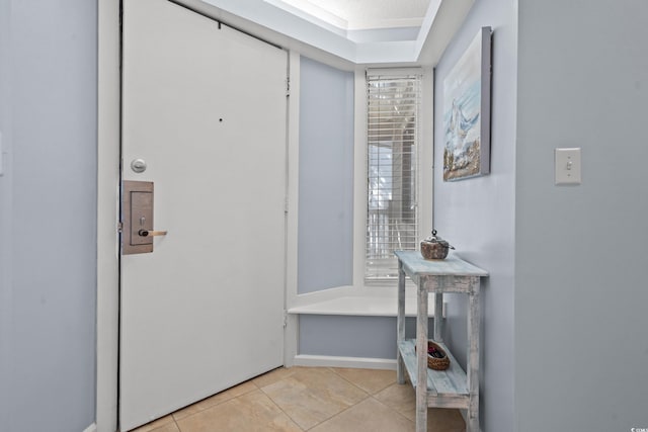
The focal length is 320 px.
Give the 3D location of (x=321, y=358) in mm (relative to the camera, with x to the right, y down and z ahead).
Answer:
(-17, 937, 2117)

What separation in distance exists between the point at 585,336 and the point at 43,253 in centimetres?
193

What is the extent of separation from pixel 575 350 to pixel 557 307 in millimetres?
160

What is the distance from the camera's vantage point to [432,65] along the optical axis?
7.47ft

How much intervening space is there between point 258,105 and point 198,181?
61 centimetres

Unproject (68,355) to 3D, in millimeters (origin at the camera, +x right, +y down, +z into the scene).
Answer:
(-1023, 559, 1291)

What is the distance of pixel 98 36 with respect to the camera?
4.63ft

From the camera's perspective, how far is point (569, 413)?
1.10 metres

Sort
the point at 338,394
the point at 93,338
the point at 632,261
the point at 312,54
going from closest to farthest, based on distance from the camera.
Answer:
the point at 632,261, the point at 93,338, the point at 338,394, the point at 312,54

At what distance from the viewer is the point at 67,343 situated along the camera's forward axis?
129cm

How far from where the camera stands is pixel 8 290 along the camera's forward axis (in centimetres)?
100

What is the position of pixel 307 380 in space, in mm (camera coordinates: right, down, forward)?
(-101, 996, 1946)

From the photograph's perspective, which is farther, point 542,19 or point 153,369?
point 153,369

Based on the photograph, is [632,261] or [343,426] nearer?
[632,261]

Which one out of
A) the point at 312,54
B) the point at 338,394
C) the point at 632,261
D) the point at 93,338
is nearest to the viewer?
the point at 632,261

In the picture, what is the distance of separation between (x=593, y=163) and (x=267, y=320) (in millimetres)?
1767

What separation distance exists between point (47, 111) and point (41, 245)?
1.61 ft

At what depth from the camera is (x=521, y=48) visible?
109 centimetres

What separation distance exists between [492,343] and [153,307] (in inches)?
60.0

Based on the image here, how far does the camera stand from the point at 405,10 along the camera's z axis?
2334mm

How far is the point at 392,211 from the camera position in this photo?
2.35 meters

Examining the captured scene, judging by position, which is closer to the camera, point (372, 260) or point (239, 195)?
point (239, 195)

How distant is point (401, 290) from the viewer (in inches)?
74.5
